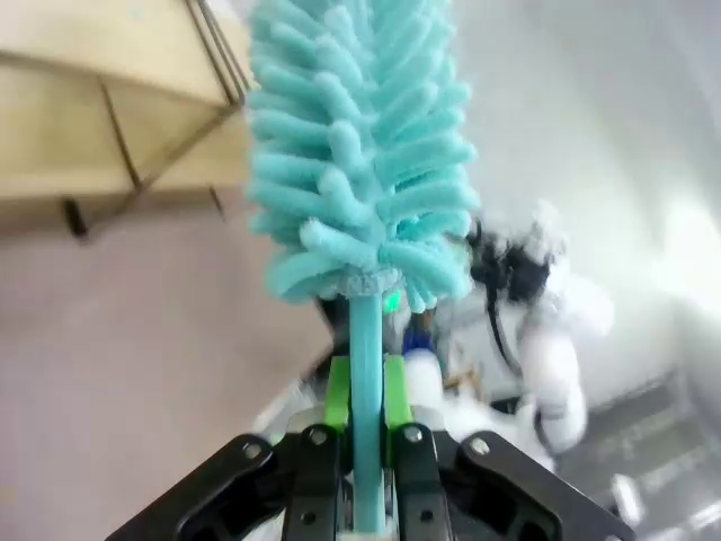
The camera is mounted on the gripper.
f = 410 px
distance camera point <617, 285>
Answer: 2.98 metres
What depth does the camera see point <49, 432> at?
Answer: 0.37 metres
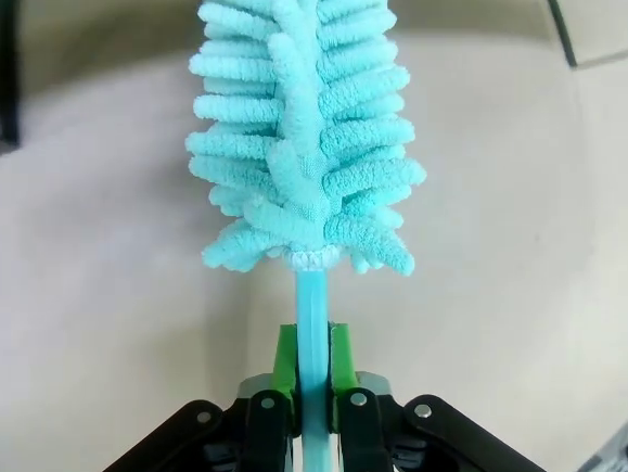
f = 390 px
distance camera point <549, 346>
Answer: 0.27 metres
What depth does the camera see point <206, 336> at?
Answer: 0.19 metres
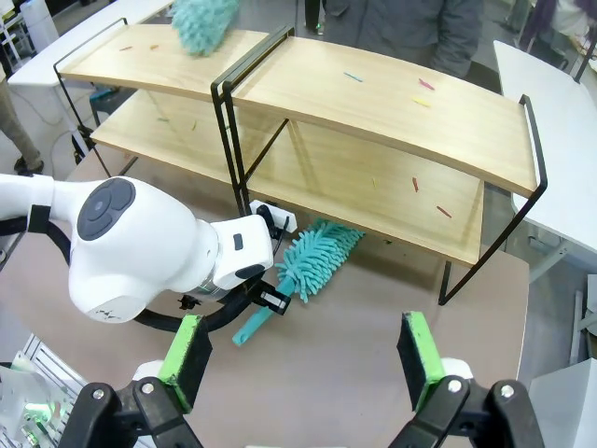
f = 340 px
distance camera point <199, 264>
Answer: 0.33 metres
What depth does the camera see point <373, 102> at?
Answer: 0.39 metres
